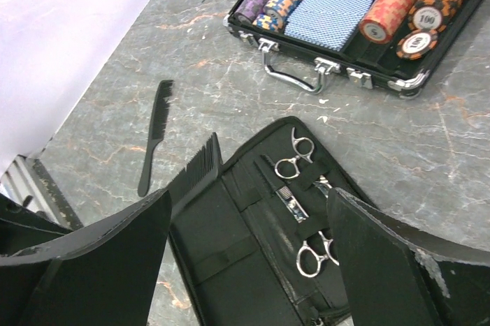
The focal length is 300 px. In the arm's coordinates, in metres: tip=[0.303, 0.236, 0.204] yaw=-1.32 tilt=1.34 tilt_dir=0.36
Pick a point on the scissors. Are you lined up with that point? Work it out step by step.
Scissors: pixel (321, 184)
Going straight down, the gripper lands at: (333, 247)
Offset right in the picture ≈ -0.002 m
Offset up in the picture ≈ 0.062 m
Picture right, in the arm's axes = (cos(yaw), sin(yaw)) = (cos(-1.32), sin(-1.32)) = (0.248, -0.969)
Picture up, in the arm's axes = (-sin(yaw), cos(yaw)) = (0.969, 0.248)
Move = offset right × picture right + offset up × picture up = -0.002 × (0.248, -0.969) + 0.062 × (0.969, 0.248) = (0.060, 0.017) m
Target = tip + move = (0.303, 0.236) + (0.060, 0.017) = (0.363, 0.253) m
Length of the move = √(0.060² + 0.017²) = 0.062 m
Lined up (within 0.02 m)? 0.062 ≥ 0.02, so no
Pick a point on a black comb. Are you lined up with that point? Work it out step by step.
Black comb: pixel (159, 116)
Going straight down, the gripper lands at: (333, 247)
Offset right in the picture ≈ -0.259 m
Offset up in the picture ≈ 0.225 m
Picture right, in the arm's axes = (cos(yaw), sin(yaw)) = (cos(-1.32), sin(-1.32)) = (0.248, -0.969)
Picture up, in the arm's axes = (-sin(yaw), cos(yaw)) = (0.969, 0.248)
Move = offset right × picture right + offset up × picture up = -0.259 × (0.248, -0.969) + 0.225 × (0.969, 0.248) = (0.154, 0.307) m
Target = tip + move = (0.303, 0.236) + (0.154, 0.307) = (0.457, 0.543) m
Length of the move = √(0.154² + 0.307²) = 0.343 m
Lined up (within 0.02 m)? 0.343 ≥ 0.02, so no
